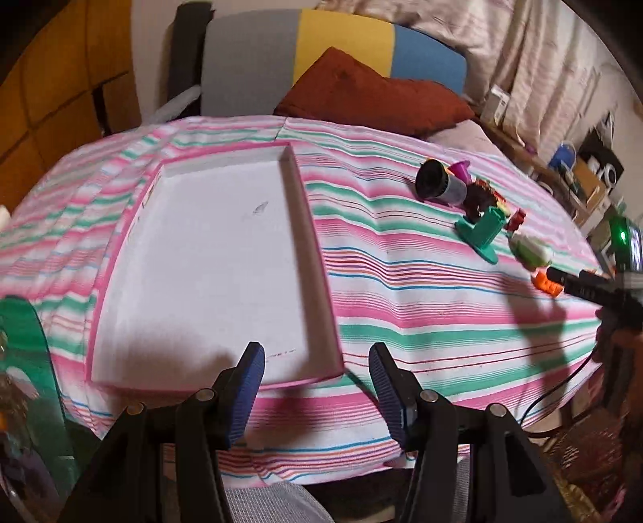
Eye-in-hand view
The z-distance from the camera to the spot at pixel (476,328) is 19.9 cm.
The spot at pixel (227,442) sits 6.1 cm from the camera.
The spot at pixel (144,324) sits 16.8 cm from the camera.
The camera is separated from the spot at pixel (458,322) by 20.0 cm.
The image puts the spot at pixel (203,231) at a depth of 22.8 cm.
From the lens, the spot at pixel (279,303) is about 19.1 cm away.
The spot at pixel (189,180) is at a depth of 27.9 cm.
